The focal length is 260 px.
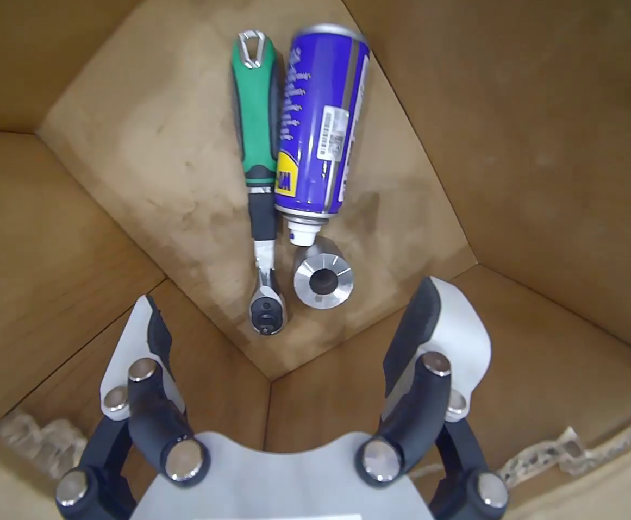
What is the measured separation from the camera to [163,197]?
0.20 metres

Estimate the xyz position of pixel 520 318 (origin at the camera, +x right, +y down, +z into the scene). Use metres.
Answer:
(0.122, 0.035, 0.161)

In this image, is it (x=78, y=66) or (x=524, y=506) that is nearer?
(x=524, y=506)

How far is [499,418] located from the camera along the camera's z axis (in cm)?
12.6

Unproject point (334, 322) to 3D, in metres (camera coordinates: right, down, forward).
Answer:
(0.016, 0.060, 0.245)

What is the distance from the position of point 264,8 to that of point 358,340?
0.26m

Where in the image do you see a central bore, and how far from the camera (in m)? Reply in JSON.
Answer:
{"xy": [324, 279], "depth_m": 0.186}

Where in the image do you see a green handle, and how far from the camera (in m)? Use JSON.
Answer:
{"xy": [260, 161], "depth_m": 0.171}

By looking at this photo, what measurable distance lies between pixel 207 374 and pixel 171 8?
0.837 ft

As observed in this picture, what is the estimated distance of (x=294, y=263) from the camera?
197mm

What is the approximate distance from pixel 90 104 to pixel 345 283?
22.0cm

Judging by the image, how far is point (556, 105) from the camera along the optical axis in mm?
88

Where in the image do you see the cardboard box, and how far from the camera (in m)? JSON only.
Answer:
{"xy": [524, 145], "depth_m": 0.112}

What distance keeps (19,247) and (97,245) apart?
50 millimetres

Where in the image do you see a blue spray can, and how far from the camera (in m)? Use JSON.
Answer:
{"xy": [319, 124], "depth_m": 0.152}

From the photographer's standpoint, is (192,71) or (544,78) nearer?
(544,78)

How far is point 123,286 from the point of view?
0.566ft

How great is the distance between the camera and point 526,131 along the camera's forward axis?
107 mm

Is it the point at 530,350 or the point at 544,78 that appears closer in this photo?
the point at 544,78

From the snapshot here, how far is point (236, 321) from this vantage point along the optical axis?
237 mm

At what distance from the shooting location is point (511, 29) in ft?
0.28
